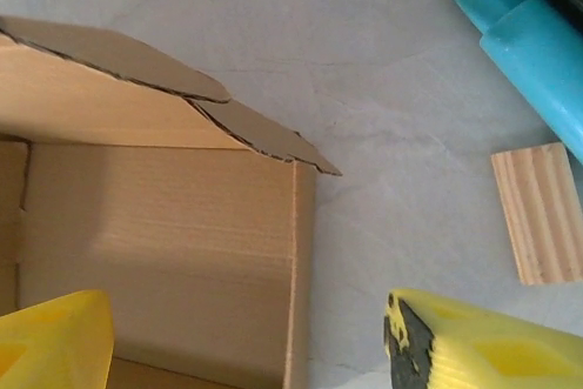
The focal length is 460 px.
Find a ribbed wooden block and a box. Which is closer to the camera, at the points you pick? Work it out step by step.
Ribbed wooden block: pixel (545, 223), depth ≈ 20.1 cm
Box: pixel (131, 182), depth ≈ 30.1 cm
Comparison: 20.1 < 30.1
Closer: ribbed wooden block
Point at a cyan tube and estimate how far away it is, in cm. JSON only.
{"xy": [558, 73], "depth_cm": 19.0}
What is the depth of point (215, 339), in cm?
27.1
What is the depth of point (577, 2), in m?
0.184
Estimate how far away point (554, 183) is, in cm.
20.1
